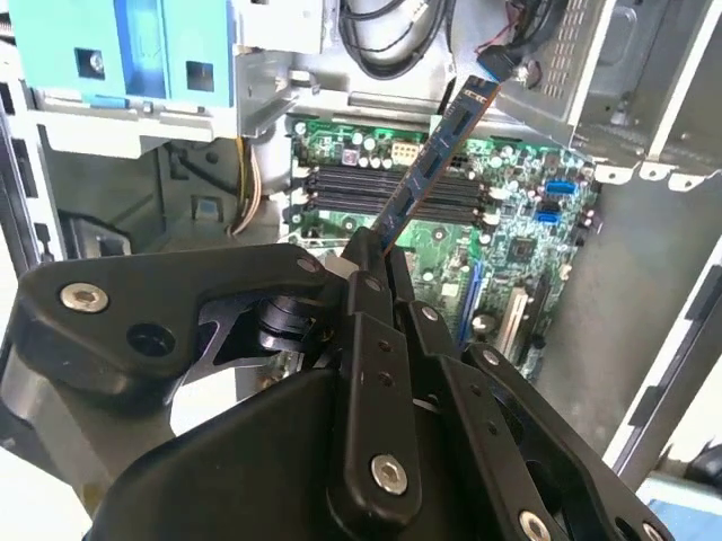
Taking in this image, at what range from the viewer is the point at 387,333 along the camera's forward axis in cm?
9.6

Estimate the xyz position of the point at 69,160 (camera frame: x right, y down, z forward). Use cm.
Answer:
(-14.7, -5.5, 22.3)

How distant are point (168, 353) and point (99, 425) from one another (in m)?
0.013

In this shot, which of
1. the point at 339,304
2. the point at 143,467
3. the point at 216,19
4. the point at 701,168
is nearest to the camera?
the point at 143,467

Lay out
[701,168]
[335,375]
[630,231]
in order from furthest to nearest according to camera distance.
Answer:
[630,231], [701,168], [335,375]

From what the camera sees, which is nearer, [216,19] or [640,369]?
[216,19]

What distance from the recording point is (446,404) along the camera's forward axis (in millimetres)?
87

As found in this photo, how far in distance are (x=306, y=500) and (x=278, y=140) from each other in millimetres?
322

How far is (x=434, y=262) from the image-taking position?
1.262 feet

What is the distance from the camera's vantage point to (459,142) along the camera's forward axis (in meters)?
0.141

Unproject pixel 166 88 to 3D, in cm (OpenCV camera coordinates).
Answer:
(-7.7, -7.2, 17.6)

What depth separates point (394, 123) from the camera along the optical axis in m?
0.340

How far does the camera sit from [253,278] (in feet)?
0.312

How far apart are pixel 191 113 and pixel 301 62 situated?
162mm

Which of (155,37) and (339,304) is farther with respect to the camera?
(155,37)

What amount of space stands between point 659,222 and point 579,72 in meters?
0.139

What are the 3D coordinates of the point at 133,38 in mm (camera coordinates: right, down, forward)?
(-90, -92, 175)

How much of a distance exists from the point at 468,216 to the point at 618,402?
0.172 meters

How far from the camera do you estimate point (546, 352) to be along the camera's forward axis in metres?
0.422

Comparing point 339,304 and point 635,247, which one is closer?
point 339,304

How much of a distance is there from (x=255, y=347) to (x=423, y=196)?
0.076 metres

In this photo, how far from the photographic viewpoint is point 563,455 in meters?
0.090

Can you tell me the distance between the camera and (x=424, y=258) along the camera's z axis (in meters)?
0.383
